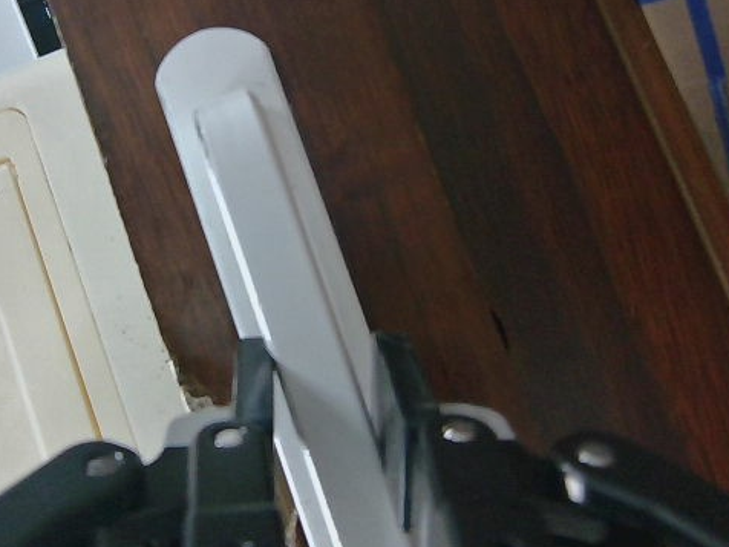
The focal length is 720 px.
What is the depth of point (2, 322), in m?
0.268
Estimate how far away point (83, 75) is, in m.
0.181
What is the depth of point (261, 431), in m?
0.110
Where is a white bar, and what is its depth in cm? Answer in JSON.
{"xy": [262, 250], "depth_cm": 14.6}
